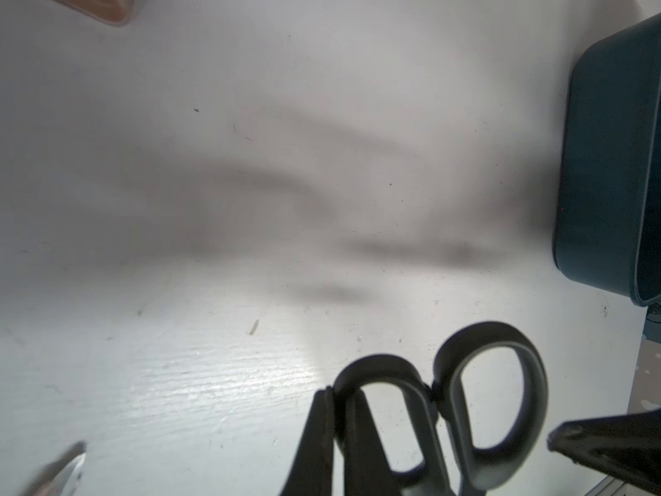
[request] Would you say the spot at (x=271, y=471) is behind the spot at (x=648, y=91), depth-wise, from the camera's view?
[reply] no
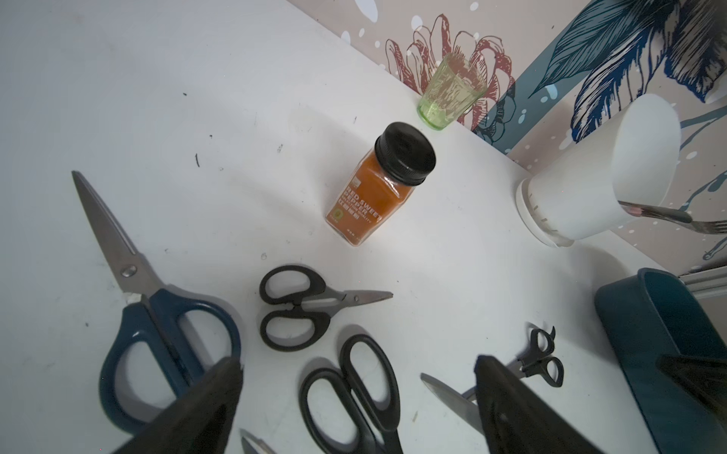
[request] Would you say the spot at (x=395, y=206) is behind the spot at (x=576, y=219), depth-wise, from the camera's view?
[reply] no
